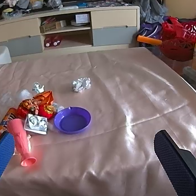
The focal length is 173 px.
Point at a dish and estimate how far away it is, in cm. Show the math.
Pixel: (72, 120)
Endpoints: (53, 120), (91, 120)
Apparent size = 91 - 53 = 38 px
True size ≈ 7.8 cm
Distance from the camera = focal length × true size / apparent size = 173 × 7.8 / 38 = 35.5 cm
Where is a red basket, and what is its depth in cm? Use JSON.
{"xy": [181, 44], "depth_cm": 49.6}
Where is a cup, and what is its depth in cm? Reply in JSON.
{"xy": [21, 142], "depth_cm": 27.7}
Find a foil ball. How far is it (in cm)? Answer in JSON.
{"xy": [81, 85], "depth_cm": 45.4}
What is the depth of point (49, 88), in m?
0.482
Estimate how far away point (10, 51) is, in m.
1.645
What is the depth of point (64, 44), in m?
1.766
